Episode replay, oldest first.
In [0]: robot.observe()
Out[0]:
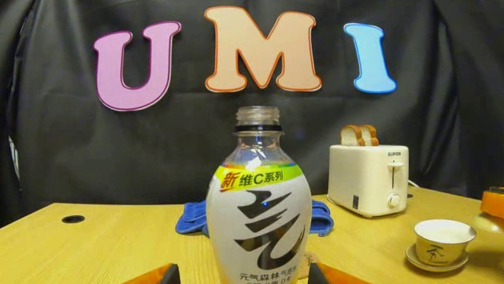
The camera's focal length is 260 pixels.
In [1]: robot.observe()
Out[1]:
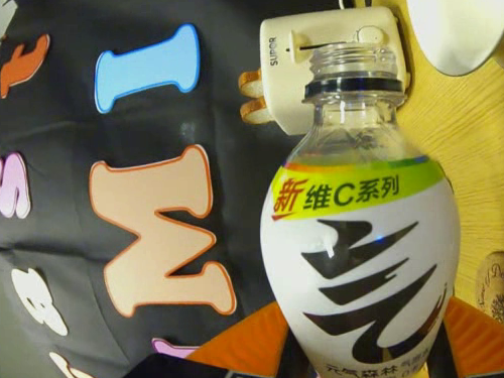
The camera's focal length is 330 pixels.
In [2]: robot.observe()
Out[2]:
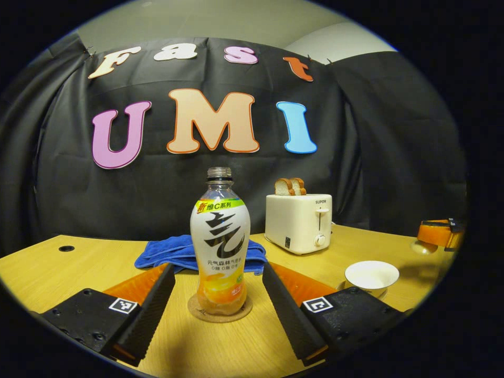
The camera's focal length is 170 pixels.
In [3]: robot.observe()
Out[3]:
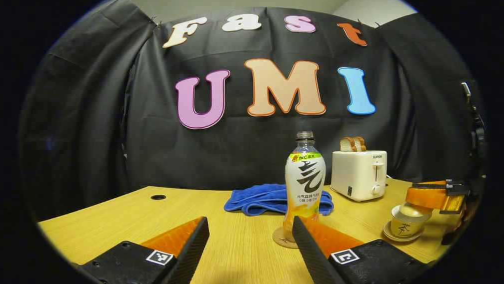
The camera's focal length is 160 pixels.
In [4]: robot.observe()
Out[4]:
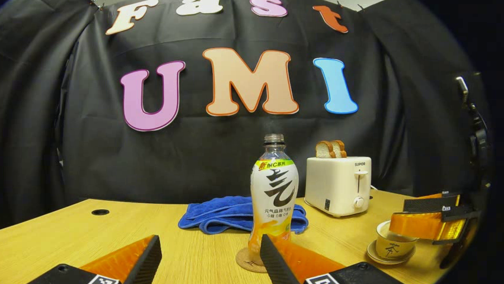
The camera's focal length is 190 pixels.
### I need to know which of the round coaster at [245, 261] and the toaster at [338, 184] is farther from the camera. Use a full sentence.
Of the round coaster at [245, 261] and the toaster at [338, 184], the one farther from the camera is the toaster.

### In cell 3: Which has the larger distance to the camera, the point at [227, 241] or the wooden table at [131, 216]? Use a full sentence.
Comparing the wooden table at [131, 216] and the point at [227, 241], the more distant object is the wooden table at [131, 216].

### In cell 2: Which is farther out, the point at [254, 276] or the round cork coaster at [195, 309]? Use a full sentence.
From the camera's viewpoint, the farther of the point at [254, 276] and the round cork coaster at [195, 309] is the point at [254, 276].

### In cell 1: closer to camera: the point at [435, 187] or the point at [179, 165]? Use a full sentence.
Out of the point at [435, 187] and the point at [179, 165], closest to the camera is the point at [435, 187].

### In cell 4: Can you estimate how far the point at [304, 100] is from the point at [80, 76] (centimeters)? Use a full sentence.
The estimated distance from the point at [304, 100] to the point at [80, 76] is 116.5 centimeters.

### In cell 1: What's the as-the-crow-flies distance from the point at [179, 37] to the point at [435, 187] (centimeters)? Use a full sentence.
The distance of the point at [179, 37] from the point at [435, 187] is about 82.9 centimeters.

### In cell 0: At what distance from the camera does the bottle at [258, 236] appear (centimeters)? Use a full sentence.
The bottle at [258, 236] has a depth from the camera of 11.9 centimeters.

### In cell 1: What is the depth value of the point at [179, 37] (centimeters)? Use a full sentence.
From the lens, the point at [179, 37] is about 74.0 centimeters away.

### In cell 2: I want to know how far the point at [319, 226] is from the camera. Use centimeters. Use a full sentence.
Seen from the camera, the point at [319, 226] lies at a depth of 44.1 centimeters.

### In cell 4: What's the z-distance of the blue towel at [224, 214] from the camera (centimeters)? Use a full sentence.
The distance from the camera to the blue towel at [224, 214] is 40.4 centimeters.

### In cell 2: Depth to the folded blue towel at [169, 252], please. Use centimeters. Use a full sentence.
The camera sees the folded blue towel at [169, 252] at a depth of 31.7 centimeters.

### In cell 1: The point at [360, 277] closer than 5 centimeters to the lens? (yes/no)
no

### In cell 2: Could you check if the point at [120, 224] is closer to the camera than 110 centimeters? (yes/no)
yes

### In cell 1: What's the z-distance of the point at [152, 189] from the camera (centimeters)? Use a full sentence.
The point at [152, 189] sits 75.6 centimeters from the camera.

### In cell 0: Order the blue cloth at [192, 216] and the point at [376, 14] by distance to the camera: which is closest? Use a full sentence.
Between the blue cloth at [192, 216] and the point at [376, 14], the one closer to the camera is the blue cloth at [192, 216].

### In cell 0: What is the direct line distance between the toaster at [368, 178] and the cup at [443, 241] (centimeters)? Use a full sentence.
In the real scene, the toaster at [368, 178] and the cup at [443, 241] are separated by 30.5 centimeters, point to point.

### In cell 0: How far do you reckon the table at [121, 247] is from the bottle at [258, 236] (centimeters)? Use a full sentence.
distance from the table at [121, 247] to the bottle at [258, 236] is roughly 35.9 centimeters

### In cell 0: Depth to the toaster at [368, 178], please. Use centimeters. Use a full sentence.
Seen from the camera, the toaster at [368, 178] lies at a depth of 51.4 centimeters.

